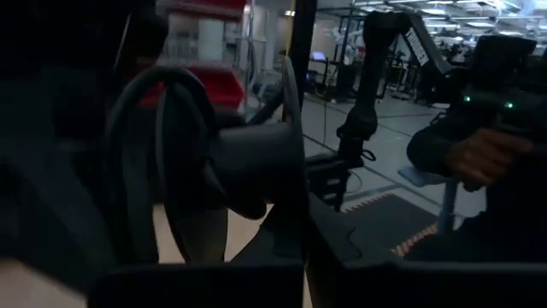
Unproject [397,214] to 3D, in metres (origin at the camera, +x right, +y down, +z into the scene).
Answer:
(0.900, 0.429, 2.037)

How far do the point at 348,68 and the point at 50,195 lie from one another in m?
5.424

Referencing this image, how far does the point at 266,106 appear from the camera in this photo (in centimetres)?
59.2

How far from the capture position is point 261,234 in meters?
0.070

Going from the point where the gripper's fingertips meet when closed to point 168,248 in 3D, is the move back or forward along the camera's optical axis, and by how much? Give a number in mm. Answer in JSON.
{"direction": "forward", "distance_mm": 322}

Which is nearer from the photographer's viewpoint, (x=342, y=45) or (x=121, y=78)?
(x=121, y=78)

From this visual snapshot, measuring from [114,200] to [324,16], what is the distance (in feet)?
18.549

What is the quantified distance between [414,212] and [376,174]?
2.215 ft

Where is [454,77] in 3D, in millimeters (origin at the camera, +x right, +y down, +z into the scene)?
(322, -142, 493)

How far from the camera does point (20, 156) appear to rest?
0.089 m

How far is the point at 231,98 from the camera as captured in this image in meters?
2.000

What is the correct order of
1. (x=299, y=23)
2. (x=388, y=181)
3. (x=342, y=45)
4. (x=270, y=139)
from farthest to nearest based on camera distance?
(x=342, y=45) → (x=388, y=181) → (x=299, y=23) → (x=270, y=139)

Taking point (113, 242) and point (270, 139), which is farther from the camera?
point (270, 139)

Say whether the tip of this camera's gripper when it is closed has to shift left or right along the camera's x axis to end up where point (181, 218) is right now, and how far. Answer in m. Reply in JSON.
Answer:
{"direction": "left", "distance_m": 0.044}

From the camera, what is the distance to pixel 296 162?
0.101m

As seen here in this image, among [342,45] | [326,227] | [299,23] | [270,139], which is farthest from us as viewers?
[342,45]

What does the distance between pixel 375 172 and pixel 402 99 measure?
12.147 feet

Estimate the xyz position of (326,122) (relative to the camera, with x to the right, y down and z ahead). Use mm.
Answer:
(734, -475, 3940)

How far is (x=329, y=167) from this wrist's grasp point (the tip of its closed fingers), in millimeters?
655

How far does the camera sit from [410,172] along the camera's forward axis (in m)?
0.797

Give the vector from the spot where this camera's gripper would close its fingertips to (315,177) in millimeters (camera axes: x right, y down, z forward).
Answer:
(96, 37, 618)

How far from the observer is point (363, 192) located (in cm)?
231.7

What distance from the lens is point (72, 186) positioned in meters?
0.088

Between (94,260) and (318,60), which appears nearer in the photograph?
(94,260)

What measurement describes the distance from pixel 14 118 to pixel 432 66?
1.994 ft

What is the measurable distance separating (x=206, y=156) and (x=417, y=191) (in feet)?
8.780

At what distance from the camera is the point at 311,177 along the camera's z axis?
0.721 metres
